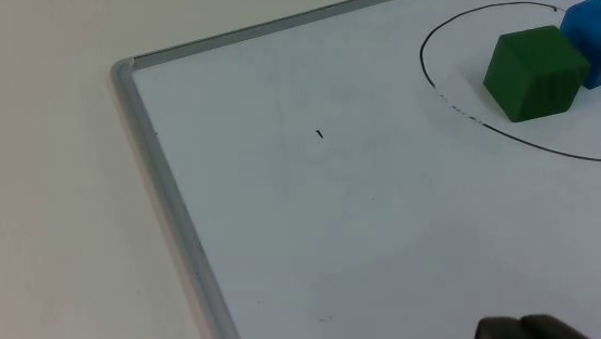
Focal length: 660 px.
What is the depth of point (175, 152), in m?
0.52
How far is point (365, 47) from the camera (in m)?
0.59
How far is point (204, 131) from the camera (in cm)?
53.2
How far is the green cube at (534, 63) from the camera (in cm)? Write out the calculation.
Actual size ≈ 6.6 cm
Endpoints: (528, 31), (545, 115)
Size in the image = sqrt((545 - 528)^2 + (115 - 31)^2) = 86 px
Distance from the camera = focal length * actual size / size in the image = 660 * 6.6 / 86 = 50.7 cm
